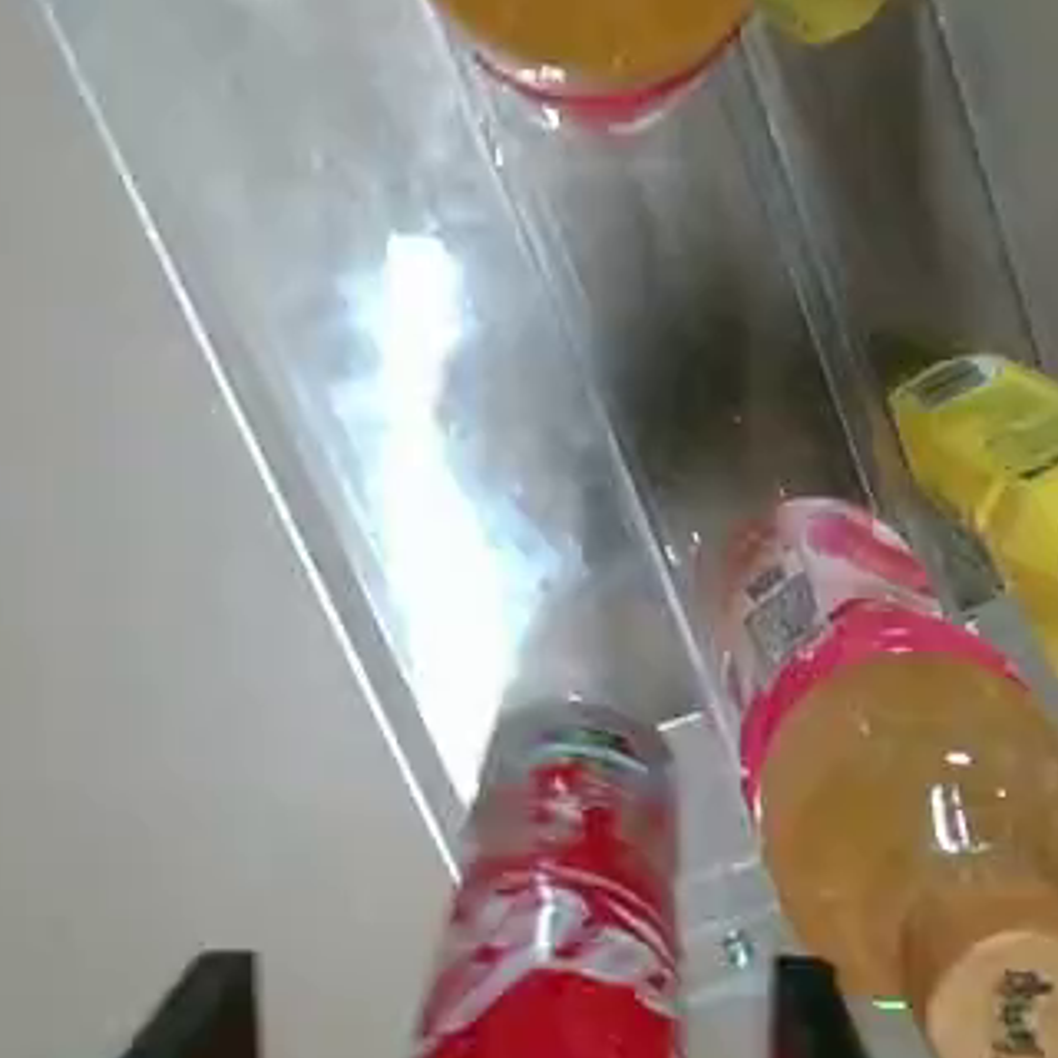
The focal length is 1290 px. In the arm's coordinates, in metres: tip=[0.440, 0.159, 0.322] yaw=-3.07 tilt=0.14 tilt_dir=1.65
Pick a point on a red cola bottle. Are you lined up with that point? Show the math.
Red cola bottle: at (550, 1053)
Going straight down, the gripper lands at: (578, 489)
Offset right in the image: about 0.001 m
Offset up in the image: about -0.036 m
Image right, in the arm's axes = (cos(yaw), sin(yaw)) = (cos(-3.07), sin(-3.07)) = (-0.997, -0.072)
Image up, in the arm's axes = (-sin(yaw), cos(yaw)) = (0.072, -0.997)
Move = offset right * image right + offset up * image up = 0.001 * (-0.997, -0.072) + (-0.036) * (0.072, -0.997) = (-0.004, 0.036) m
Goal = tip + move = (0.440, 0.159) + (-0.004, 0.036) = (0.436, 0.195) m
Distance to move = sqrt((-0.004)^2 + 0.036^2) = 0.036 m
Lined up (within 0.02 m)? 0.036 >= 0.02, so no
